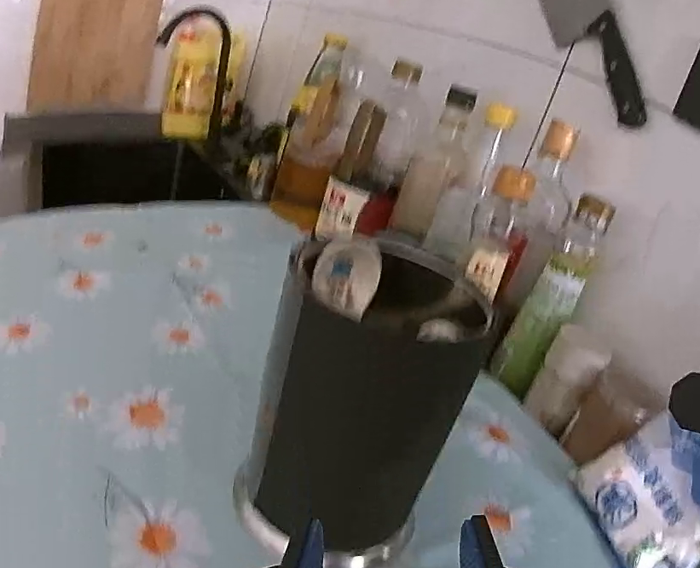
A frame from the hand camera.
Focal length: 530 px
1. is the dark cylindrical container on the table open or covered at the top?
open at the top
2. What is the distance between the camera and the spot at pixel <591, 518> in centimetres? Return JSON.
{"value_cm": 35.9}
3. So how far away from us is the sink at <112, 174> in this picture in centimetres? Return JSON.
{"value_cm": 99.6}
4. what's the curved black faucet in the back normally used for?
it's used to run water into the sink.
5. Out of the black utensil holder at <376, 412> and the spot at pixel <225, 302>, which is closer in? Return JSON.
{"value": "black utensil holder at <376, 412>"}
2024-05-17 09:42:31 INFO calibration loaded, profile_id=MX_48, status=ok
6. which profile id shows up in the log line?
the profile id in the log is MX_48.
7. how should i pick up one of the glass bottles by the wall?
grip it firmly and keep it upright
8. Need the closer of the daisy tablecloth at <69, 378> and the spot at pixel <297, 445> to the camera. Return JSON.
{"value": "spot at pixel <297, 445>"}
